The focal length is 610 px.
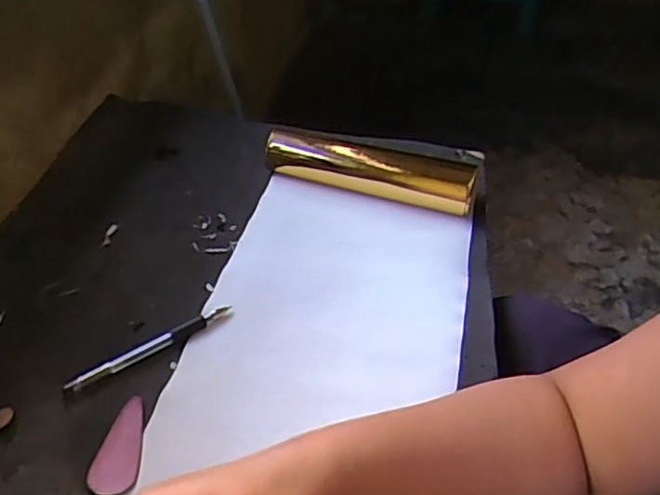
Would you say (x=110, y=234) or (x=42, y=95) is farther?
(x=42, y=95)

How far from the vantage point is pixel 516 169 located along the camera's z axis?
1.423 meters

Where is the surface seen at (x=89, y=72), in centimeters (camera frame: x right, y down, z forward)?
(-29.4, -21.4, 74.2)

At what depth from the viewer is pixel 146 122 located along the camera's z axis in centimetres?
65.6

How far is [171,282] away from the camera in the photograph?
1.704 feet

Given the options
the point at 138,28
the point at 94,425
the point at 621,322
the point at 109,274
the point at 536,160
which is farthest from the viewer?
the point at 536,160

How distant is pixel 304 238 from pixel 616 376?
0.287m

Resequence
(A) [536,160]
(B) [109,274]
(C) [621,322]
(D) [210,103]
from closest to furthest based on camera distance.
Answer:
(B) [109,274] < (D) [210,103] < (C) [621,322] < (A) [536,160]

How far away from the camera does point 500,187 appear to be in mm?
1387

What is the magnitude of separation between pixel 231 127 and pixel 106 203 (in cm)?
17.5

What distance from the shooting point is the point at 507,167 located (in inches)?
56.19

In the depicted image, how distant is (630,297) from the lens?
45.18 inches

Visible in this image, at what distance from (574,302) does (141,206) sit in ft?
2.829

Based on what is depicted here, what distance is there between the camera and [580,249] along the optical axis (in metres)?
1.243

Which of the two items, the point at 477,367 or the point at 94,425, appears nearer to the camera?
the point at 94,425

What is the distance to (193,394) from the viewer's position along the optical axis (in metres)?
0.437

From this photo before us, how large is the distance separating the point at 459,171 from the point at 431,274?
0.114 meters

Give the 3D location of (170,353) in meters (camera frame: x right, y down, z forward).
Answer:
(-0.123, 0.081, 0.466)

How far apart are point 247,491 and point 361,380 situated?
0.203 metres

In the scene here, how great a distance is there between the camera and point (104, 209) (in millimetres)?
561

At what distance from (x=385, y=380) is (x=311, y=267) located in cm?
12.7

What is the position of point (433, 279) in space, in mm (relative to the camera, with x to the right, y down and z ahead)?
(91, 28, 534)

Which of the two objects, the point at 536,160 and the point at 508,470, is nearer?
the point at 508,470
